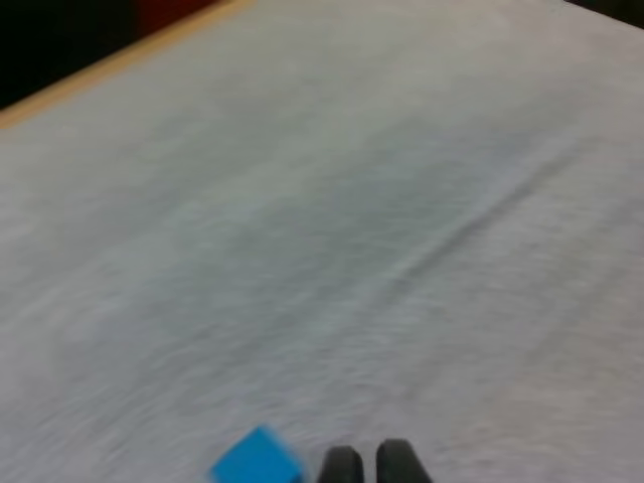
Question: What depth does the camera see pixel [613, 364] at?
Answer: 14.5 in

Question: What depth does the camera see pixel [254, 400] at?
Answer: 15.2 in

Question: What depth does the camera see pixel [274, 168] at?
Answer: 19.6 in

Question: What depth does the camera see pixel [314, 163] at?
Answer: 19.5 in

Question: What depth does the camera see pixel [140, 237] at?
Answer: 18.6 in

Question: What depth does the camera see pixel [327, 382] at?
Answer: 15.1 in

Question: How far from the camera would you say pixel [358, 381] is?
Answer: 15.0 in

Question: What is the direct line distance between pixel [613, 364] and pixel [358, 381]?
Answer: 6.0 in

